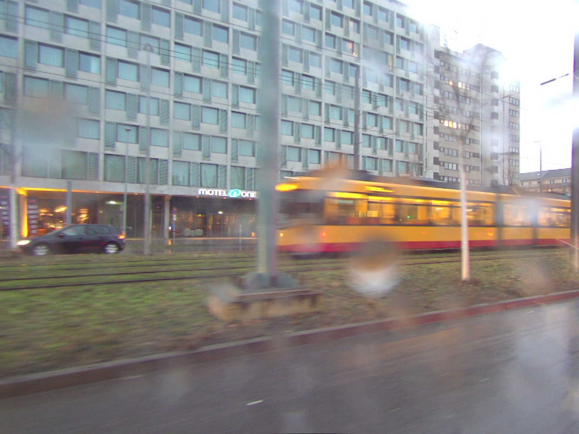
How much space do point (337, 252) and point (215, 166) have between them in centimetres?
2563

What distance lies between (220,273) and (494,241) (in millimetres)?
15575

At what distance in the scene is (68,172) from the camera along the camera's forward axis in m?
32.4

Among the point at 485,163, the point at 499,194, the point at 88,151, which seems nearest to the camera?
the point at 499,194

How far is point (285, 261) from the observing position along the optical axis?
11665 millimetres

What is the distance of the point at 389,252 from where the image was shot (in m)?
15.1

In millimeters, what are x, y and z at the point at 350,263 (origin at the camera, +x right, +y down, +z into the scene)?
(1938, 1408, 11161)

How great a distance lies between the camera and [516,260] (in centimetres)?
1218

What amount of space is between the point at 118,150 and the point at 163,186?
4847mm

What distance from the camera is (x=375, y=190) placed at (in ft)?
47.7

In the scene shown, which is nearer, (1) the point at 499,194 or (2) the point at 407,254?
(2) the point at 407,254

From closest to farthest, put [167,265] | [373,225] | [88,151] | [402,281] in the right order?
[402,281], [167,265], [373,225], [88,151]

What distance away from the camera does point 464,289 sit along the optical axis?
23.1ft

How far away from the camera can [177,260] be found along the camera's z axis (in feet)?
37.7

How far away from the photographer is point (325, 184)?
13.6m

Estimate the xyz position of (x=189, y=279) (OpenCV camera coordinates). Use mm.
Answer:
(-2199, 1336, 8111)

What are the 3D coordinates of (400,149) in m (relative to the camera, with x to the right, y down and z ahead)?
(15.63, -9.15, 49.27)

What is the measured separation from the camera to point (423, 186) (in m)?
15.9

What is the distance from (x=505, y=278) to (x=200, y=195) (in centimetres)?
3439

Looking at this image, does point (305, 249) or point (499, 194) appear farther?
point (499, 194)

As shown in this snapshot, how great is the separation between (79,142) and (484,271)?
33.7 meters

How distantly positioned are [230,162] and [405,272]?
31.0 metres
